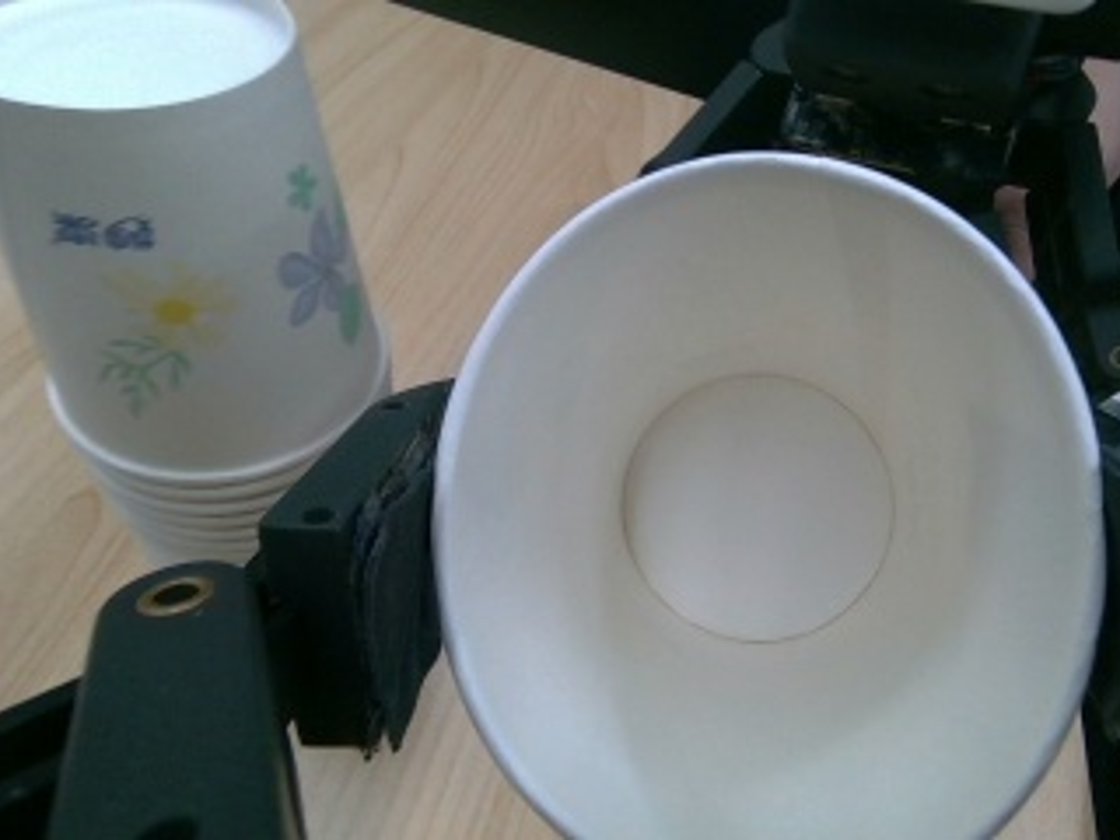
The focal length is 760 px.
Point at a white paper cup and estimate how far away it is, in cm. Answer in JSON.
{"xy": [134, 127], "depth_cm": 11.5}
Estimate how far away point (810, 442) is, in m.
0.128
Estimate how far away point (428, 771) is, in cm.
21.9
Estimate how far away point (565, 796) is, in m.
0.079
